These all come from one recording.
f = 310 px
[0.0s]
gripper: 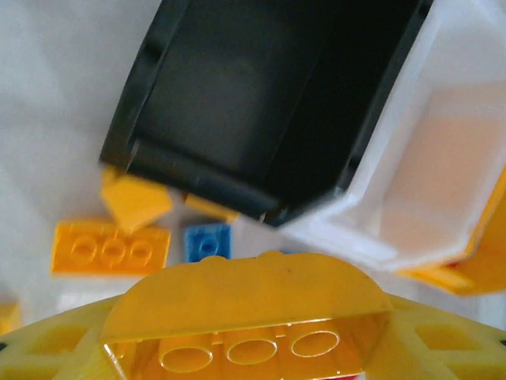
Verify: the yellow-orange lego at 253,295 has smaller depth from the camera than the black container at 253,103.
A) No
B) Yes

B)

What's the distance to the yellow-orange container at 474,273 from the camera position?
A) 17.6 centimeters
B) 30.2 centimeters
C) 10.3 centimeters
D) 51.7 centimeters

B)

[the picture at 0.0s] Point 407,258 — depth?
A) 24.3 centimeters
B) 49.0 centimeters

A)

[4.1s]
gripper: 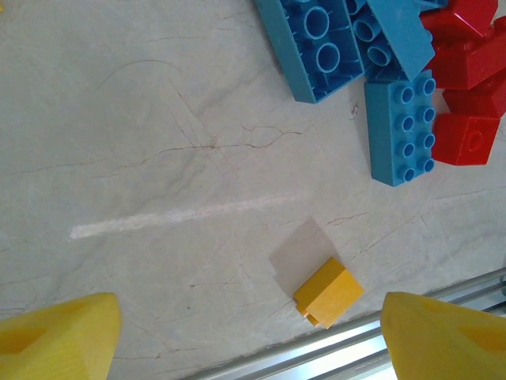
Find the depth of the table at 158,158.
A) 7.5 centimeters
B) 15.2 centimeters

B)

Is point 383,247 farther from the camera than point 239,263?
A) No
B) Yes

B)

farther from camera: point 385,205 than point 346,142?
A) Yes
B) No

A)

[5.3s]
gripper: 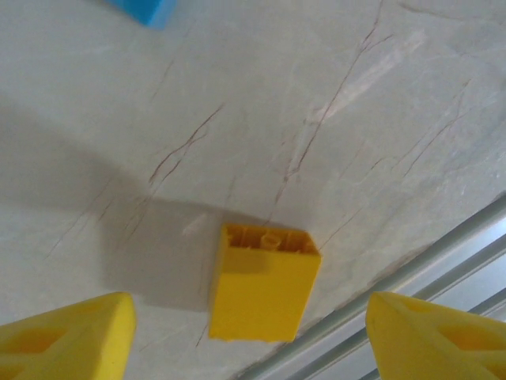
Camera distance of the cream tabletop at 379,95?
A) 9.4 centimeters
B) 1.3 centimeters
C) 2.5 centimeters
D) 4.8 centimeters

A)

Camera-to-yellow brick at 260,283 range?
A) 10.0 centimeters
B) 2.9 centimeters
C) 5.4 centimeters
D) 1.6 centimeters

A)

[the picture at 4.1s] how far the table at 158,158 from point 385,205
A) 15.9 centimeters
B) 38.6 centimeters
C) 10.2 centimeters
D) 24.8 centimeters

A)

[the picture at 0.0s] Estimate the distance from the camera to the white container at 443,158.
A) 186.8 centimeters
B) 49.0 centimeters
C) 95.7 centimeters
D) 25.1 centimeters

D)

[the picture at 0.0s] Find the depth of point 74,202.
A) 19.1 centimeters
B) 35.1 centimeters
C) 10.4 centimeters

A)

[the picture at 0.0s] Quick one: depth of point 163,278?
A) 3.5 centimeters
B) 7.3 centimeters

B)

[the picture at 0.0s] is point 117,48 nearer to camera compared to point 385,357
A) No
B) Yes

A)

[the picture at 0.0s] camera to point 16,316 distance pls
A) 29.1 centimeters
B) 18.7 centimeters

B)

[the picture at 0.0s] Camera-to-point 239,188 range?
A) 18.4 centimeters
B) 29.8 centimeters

A)

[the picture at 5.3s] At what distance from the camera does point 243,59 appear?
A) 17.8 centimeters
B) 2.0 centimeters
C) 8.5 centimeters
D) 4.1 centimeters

C)

